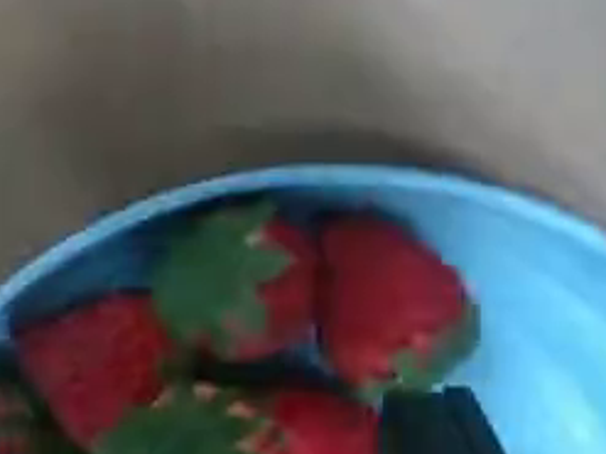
viewer distance to the dark red strawberry at pixel 94,359 (cm) = 18.2
the dark red strawberry at pixel 94,359 grasp width (cm) = 2.7
